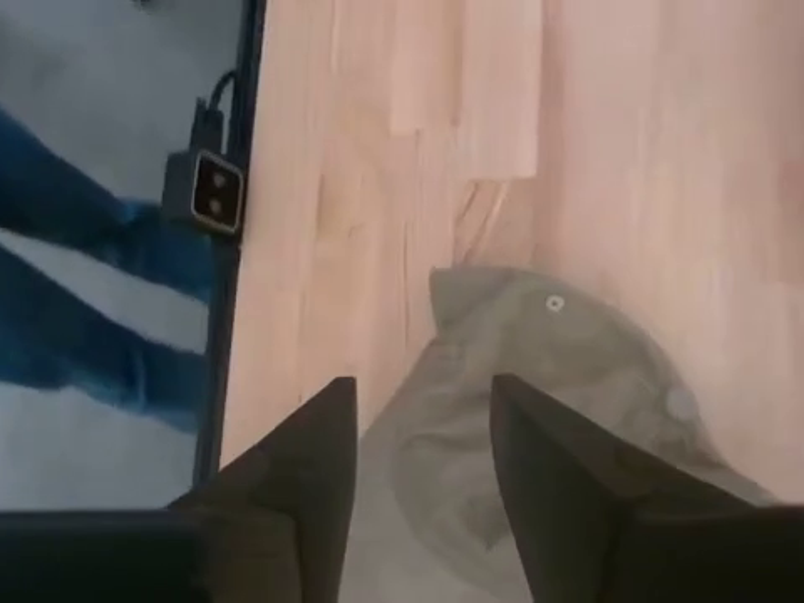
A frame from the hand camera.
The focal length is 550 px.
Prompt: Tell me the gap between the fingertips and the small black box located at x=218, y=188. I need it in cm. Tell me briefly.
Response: About 28.5 centimetres straight-line.

